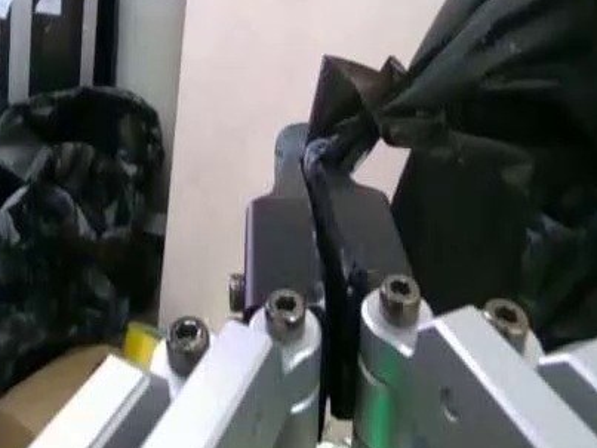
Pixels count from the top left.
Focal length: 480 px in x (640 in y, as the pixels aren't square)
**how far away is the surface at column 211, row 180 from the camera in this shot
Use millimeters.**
738 mm

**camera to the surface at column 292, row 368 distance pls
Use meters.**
0.084 m

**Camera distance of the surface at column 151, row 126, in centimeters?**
105.1 cm

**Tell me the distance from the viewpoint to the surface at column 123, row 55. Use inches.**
43.8 in

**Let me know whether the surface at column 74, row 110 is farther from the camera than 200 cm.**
no

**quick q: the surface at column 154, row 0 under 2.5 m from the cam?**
yes

